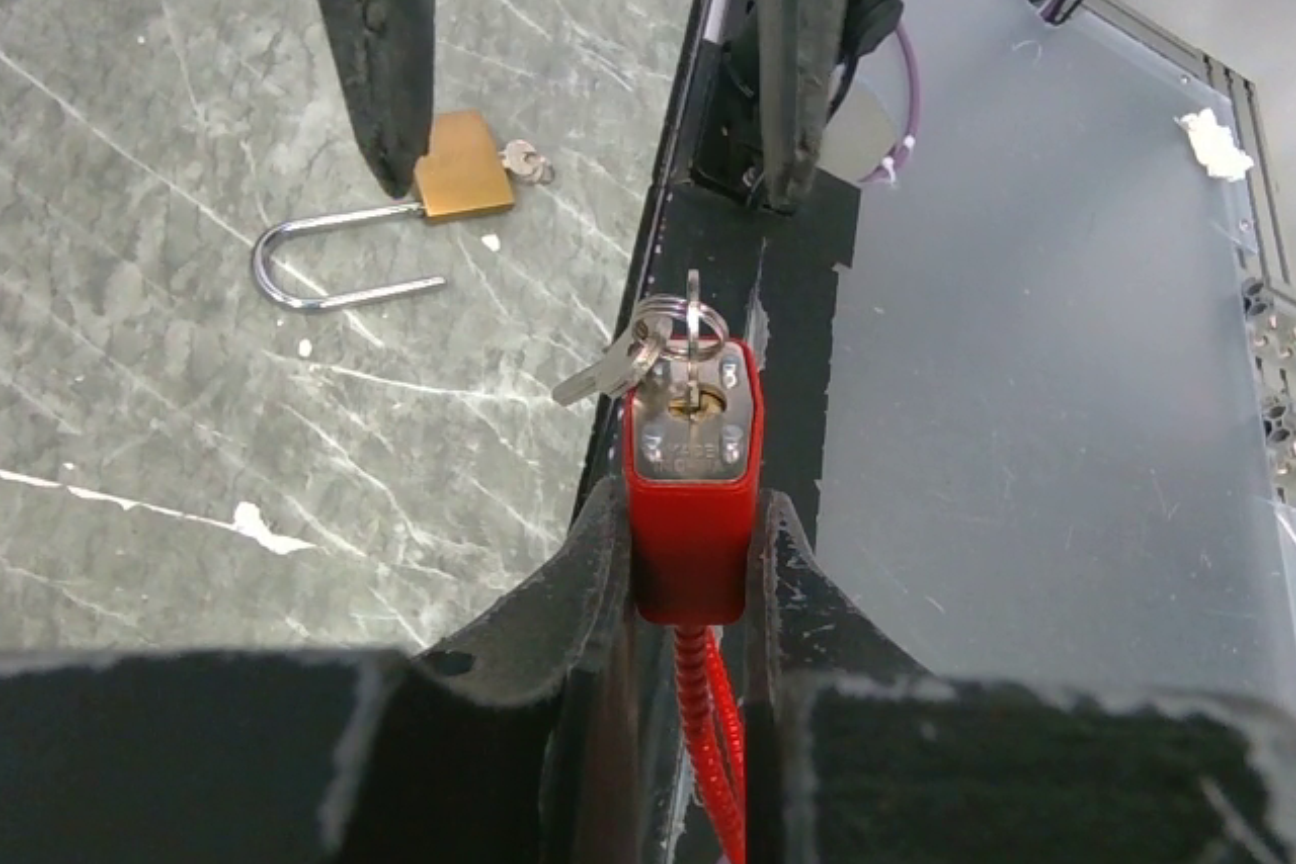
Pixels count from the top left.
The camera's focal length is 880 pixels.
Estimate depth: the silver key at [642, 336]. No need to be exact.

Approx. 12 cm.

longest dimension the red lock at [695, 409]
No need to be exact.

Approx. 4 cm.

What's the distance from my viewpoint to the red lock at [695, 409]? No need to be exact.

Approx. 12 cm.

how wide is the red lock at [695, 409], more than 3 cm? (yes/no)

No.

